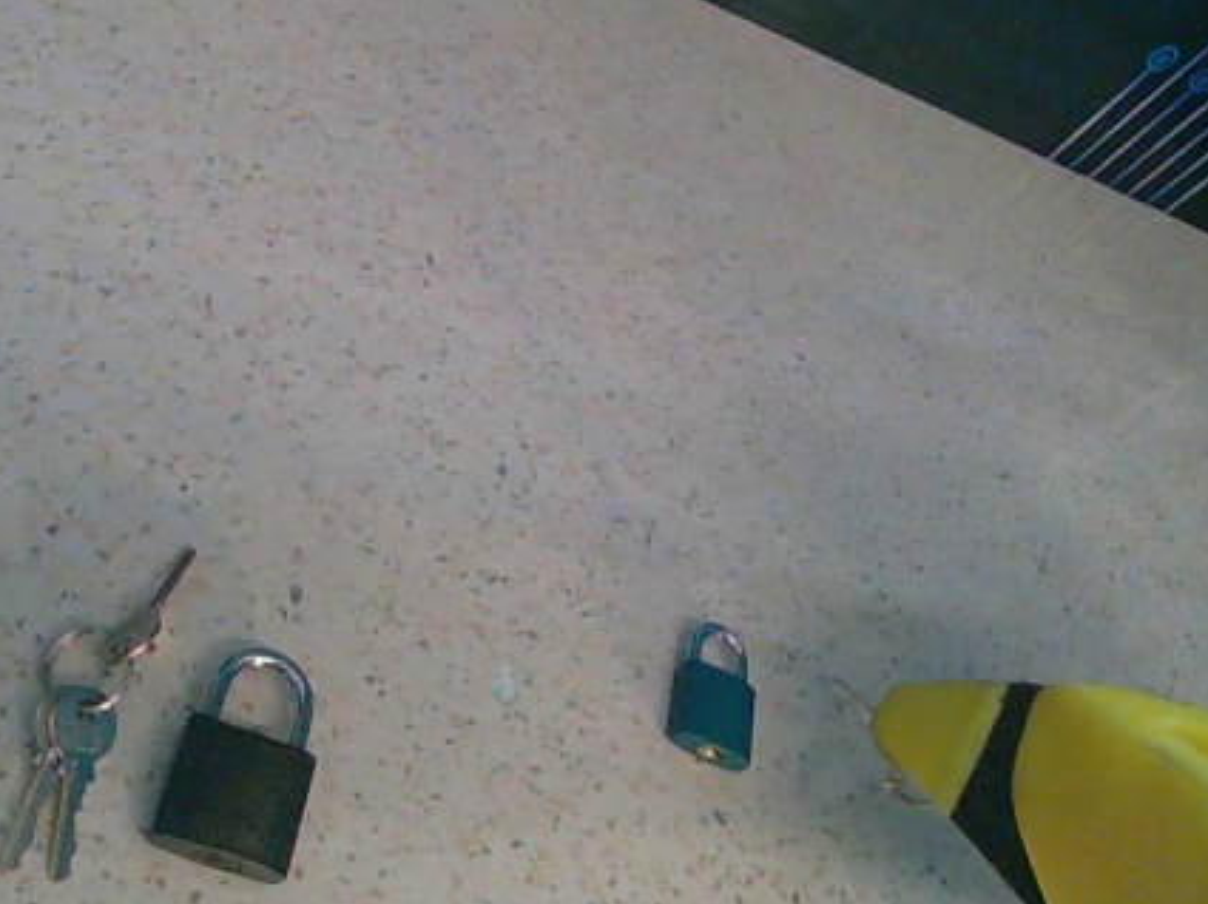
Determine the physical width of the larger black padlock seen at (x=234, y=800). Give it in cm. 3.1
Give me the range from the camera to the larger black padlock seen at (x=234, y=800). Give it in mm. 245
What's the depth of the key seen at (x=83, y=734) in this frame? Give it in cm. 24.6
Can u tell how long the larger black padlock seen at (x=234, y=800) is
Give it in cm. 5.2
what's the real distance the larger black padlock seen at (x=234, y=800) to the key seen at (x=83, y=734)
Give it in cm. 3.7
